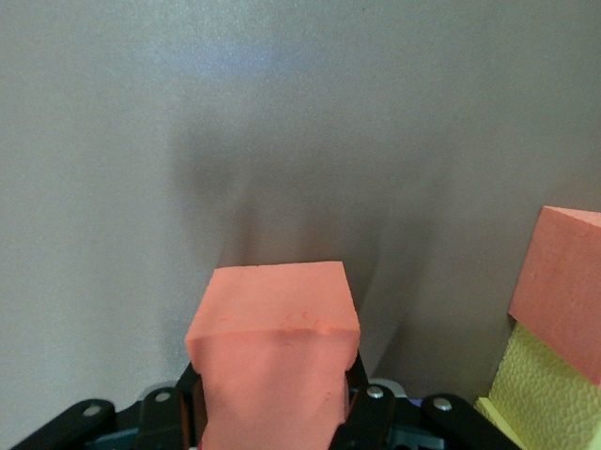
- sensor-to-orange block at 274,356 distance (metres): 0.126
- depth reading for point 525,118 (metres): 0.167
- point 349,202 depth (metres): 0.173
